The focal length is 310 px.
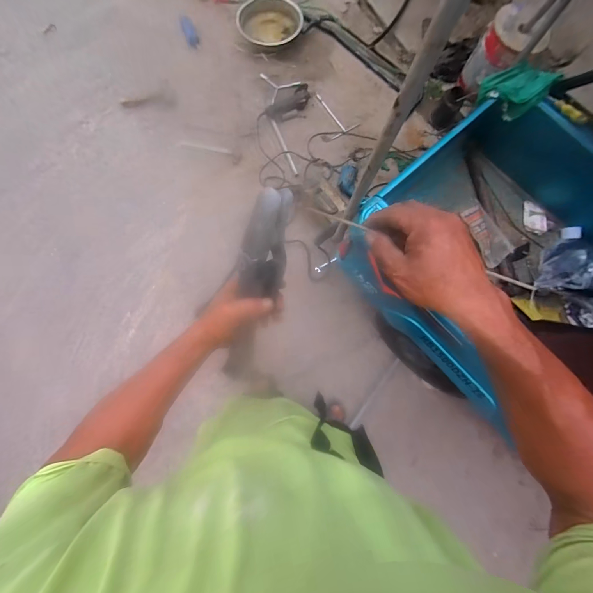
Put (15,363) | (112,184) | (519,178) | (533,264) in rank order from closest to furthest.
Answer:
(533,264) < (519,178) < (15,363) < (112,184)

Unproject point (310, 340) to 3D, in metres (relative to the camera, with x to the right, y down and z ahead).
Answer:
(0.079, 0.239, 1.654)

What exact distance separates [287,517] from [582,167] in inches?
58.27

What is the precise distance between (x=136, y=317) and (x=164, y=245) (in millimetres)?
387

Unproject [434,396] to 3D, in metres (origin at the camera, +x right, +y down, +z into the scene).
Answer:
(0.641, 0.465, 1.412)

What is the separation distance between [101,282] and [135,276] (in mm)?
162

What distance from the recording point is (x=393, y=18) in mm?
2006

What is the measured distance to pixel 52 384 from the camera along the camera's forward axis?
1.420 m

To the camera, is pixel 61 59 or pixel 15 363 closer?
pixel 15 363

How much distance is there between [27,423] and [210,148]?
5.230ft

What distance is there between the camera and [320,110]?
1.786 metres

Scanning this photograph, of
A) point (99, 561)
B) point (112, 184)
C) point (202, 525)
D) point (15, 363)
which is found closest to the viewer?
point (99, 561)

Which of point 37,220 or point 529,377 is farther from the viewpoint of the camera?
point 37,220

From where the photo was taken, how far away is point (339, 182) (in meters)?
1.602

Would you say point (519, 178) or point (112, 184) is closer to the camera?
point (519, 178)

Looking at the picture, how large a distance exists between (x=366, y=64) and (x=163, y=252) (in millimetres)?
1646

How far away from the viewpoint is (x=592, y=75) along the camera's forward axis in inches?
37.48

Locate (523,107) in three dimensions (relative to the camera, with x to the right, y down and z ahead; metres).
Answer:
(0.790, -0.658, 1.055)

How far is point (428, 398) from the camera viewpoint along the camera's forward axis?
4.674 ft

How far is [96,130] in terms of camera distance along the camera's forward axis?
5.647 feet

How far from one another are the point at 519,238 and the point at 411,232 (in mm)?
1212

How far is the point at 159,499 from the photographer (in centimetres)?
26.0

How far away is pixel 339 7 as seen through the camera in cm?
195.2
